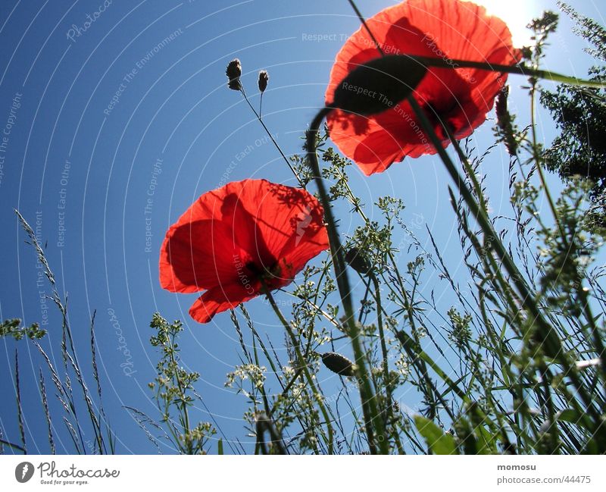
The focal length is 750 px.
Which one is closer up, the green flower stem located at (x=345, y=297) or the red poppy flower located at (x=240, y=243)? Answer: The nearer one is the green flower stem.
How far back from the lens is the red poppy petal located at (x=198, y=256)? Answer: Its depth is about 12.6in.
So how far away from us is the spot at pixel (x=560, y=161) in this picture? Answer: Maybe 12.6in.
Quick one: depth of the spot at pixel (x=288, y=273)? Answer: Estimated at 12.4in.
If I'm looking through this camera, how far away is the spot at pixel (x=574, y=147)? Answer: 12.9in or so.
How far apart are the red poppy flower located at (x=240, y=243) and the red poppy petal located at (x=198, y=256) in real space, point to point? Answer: They're about 0.7in apart.
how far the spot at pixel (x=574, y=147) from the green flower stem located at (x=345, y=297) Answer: Around 5.5in.
